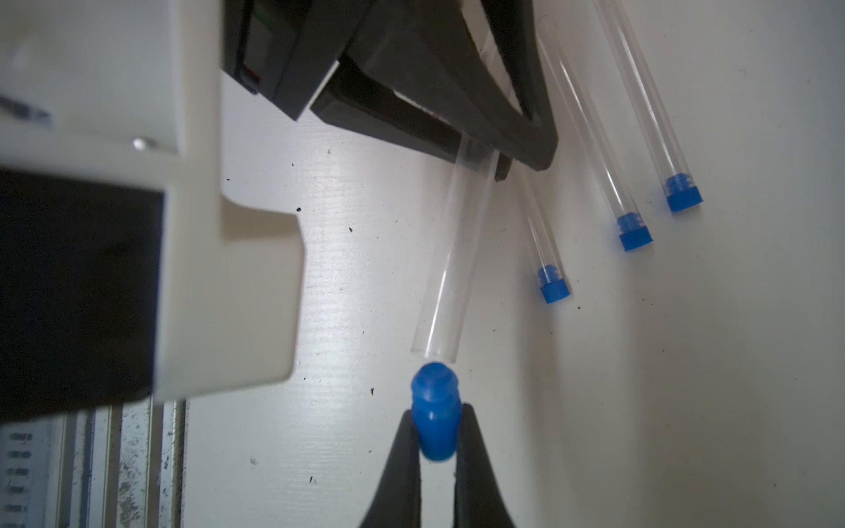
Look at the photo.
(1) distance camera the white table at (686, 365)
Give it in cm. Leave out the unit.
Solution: 18.9
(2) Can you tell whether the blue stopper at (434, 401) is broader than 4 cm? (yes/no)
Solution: no
